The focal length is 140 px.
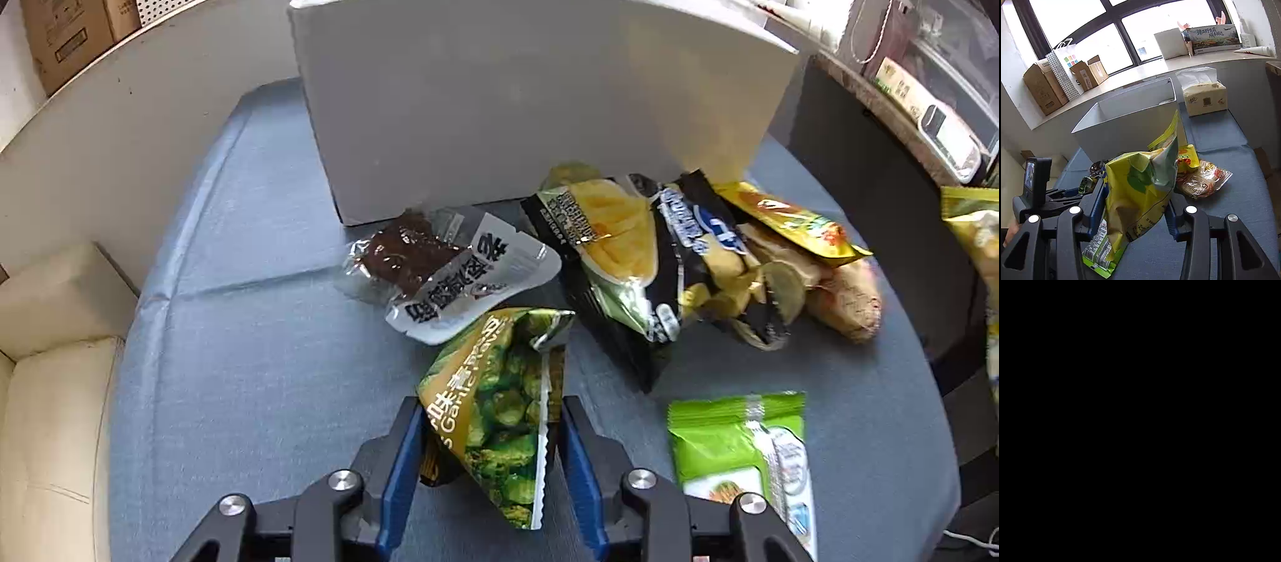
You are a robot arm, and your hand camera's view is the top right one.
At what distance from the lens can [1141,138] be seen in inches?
13.46

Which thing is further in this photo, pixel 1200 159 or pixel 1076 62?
pixel 1076 62

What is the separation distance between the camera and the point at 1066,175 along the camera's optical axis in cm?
42.7

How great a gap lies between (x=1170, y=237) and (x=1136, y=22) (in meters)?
1.172

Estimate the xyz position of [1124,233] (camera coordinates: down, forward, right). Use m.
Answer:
(0.063, 0.082, -0.010)

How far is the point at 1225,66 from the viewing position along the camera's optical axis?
0.408 metres

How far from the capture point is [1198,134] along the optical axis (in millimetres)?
354

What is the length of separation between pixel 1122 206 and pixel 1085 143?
32.6 centimetres

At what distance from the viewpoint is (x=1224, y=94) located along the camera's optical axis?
0.357m

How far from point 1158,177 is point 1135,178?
1.4 centimetres

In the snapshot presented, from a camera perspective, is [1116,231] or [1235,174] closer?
[1116,231]

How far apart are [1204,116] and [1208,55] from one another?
38.0 centimetres

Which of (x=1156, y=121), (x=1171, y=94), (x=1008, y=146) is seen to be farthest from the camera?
(x=1008, y=146)

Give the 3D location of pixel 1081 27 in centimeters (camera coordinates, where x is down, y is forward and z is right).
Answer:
(-90.3, 81.0, -44.6)

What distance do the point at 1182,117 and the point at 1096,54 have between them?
37.71 inches

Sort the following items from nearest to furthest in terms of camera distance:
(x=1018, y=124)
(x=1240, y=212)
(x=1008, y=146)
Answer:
(x=1240, y=212) < (x=1018, y=124) < (x=1008, y=146)

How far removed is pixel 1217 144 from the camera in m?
0.300

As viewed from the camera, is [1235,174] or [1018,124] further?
[1018,124]

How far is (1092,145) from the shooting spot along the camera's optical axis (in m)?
0.377

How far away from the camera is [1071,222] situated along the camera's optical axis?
6.1 centimetres

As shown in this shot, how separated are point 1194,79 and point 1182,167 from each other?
0.290 meters

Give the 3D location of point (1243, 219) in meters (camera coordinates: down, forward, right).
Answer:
(0.121, 0.157, 0.164)

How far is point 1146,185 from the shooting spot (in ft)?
0.281
